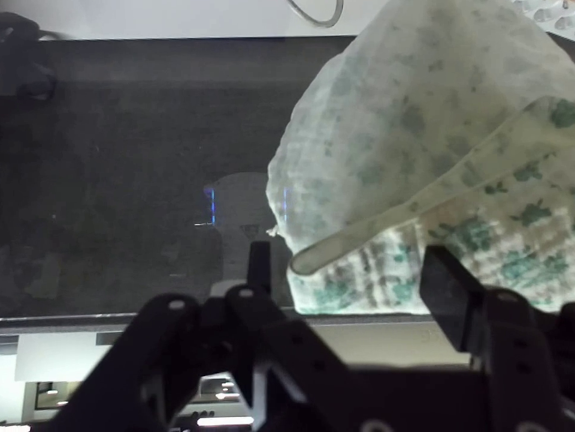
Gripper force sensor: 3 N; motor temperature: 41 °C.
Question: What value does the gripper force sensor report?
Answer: The gripper force sensor reports 3 N.

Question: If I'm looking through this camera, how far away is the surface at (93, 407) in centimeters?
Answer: 8.0

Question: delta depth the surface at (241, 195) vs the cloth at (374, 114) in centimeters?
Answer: 36.6

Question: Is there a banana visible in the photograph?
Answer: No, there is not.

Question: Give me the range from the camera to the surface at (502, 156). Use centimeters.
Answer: 19.2

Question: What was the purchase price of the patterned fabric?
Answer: The purchase price cannot be determined from the photograph.

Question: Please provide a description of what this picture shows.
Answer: The picture shows a pale cloth with a green printed pattern lying partly folded on a dark surface, with the black parts of a gripper visible along the lower edge.

